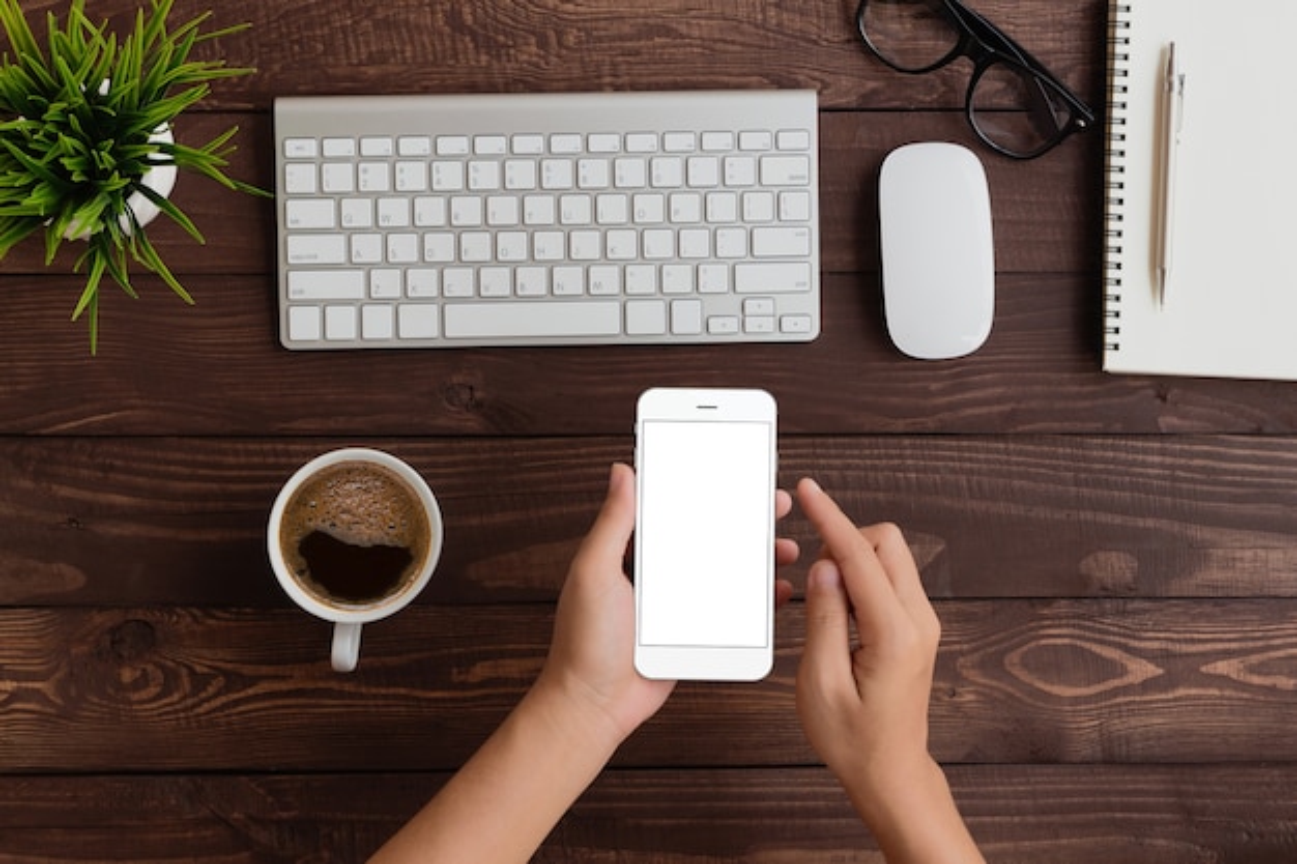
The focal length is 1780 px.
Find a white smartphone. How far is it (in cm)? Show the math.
Location: (705, 533)
Edges: (703, 678), (705, 390)
Span in the image = sqrt((705 - 703)^2 + (678 - 390)^2) = 288 px
Real span ≈ 14.0 cm
Distance from the camera = focal length * real span / span in the image = 1780 * 14.0 / 288 = 86.5 cm
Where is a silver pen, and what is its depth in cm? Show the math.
Location: (1169, 166)
Edges: (1163, 307), (1173, 42)
Span in the image = sqrt((1173 - 1163)^2 + (307 - 42)^2) = 265 px
Real span ≈ 13.8 cm
Distance from the camera = focal length * real span / span in the image = 1780 * 13.8 / 265 = 92.7 cm
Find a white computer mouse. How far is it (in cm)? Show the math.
Location: (935, 251)
Edges: (929, 144), (941, 359)
Span in the image = sqrt((941 - 929)^2 + (359 - 144)^2) = 215 px
Real span ≈ 11.2 cm
Distance from the camera = focal length * real span / span in the image = 1780 * 11.2 / 215 = 92.7 cm
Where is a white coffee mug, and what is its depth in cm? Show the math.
Location: (353, 610)
Edges: (336, 670), (367, 450)
Span in the image = sqrt((367 - 336)^2 + (670 - 450)^2) = 222 px
Real span ≈ 11.1 cm
Distance from the camera = focal length * real span / span in the image = 1780 * 11.1 / 222 = 89.0 cm
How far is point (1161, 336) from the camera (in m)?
0.935
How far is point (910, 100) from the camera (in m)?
0.950
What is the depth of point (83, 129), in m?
0.832
